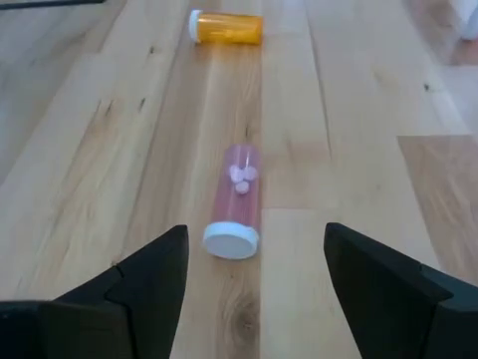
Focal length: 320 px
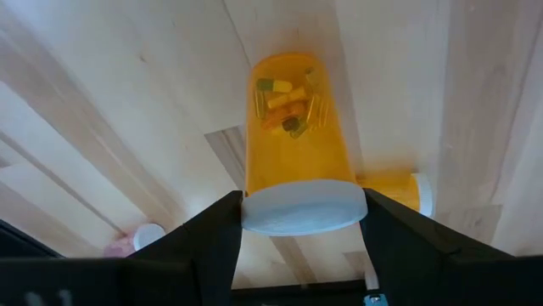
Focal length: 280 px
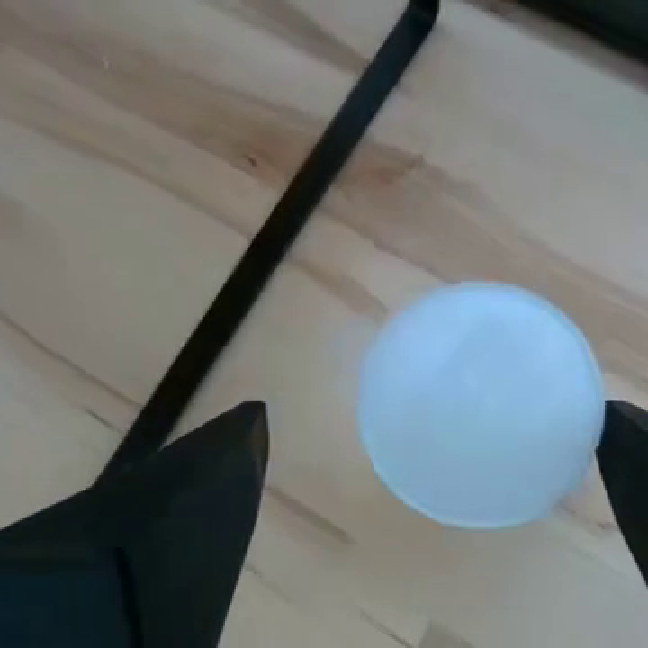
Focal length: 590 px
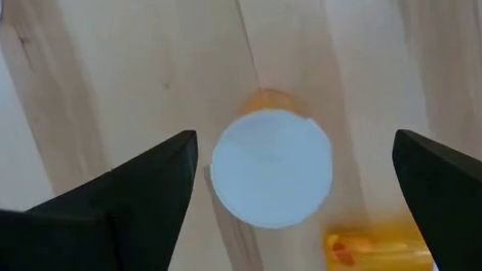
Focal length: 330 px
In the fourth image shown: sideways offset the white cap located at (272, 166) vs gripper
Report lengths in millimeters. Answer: 8 millimetres to the left
